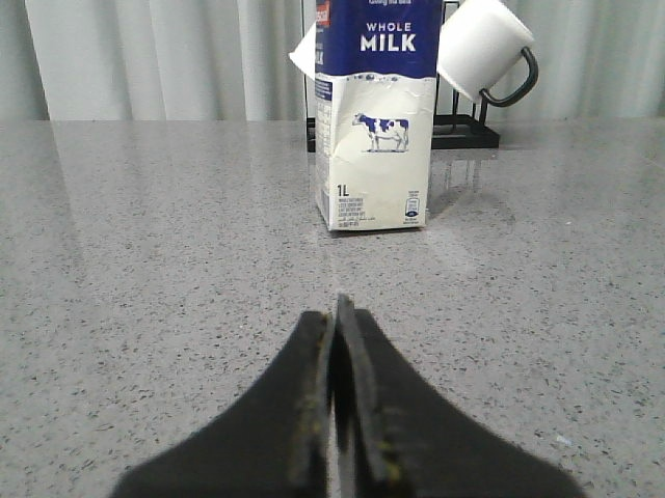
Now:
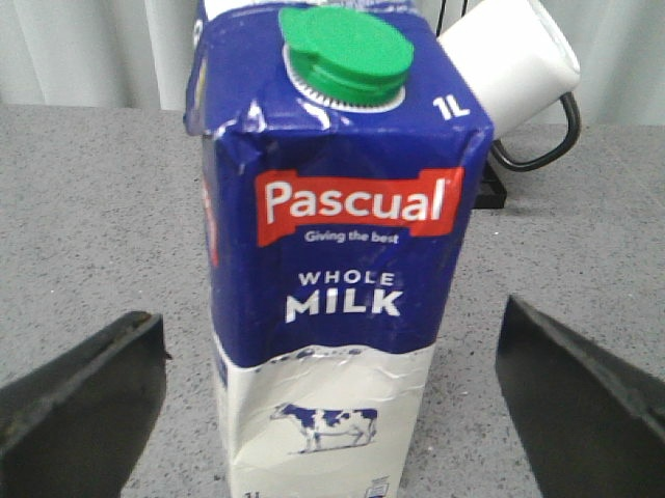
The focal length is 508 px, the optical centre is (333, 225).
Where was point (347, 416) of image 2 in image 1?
[392, 124]
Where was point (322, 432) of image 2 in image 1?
[379, 135]
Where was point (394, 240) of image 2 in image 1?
[409, 2]
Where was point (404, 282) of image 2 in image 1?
[416, 27]
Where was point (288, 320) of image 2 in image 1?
[361, 49]
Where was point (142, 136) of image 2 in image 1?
[236, 129]
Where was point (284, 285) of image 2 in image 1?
[360, 27]
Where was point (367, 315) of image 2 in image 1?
[399, 53]
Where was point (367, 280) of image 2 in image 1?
[398, 29]
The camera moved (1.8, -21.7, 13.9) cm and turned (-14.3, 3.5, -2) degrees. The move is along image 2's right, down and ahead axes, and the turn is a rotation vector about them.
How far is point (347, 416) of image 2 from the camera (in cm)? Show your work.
In image 1: (392, 124)
Lens distortion: small
Without the rotation = (392, 124) rotated by (14.3, -3.5, 2) degrees = (370, -15)
Disparity in y = -15 - 416 = -431 px
Pixels from centre = -15 - 225 = -240 px
Depth = (focal length · move down - pixels from centre · move ahead) / disparity = (508 · (-21.7) - (-240) · 13.9) / (-431) = (-11023.6 - (-3336)) / (-431) = -7687.6 / (-431) = 17.8 cm
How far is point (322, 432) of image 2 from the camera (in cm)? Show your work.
In image 1: (379, 135)
Lens distortion: small
Without the rotation = (379, 135) rotated by (14.3, -3.5, 2) degrees = (356, -3)
Disparity in y = -3 - 432 = -435 px
Pixels from centre = -3 - 225 = -228 px
Depth = (focal length · move down - pixels from centre · move ahead) / disparity = (508 · (-21.7) - (-228) · 13.9) / (-435) = (-11023.6 - (-3169.2)) / (-435) = -7854.4 / (-435) = 18.1 cm
